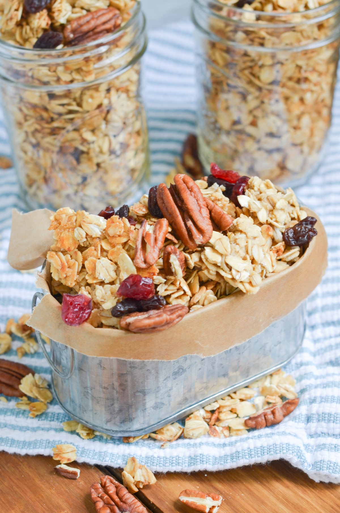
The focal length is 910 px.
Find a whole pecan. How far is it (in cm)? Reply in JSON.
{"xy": [186, 211], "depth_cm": 40.9}
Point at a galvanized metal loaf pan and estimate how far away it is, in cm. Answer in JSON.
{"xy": [164, 380], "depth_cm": 40.9}
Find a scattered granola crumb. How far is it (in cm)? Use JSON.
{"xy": [136, 475], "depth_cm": 41.5}
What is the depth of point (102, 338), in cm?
38.4
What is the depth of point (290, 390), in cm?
45.2
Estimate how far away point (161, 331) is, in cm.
38.5
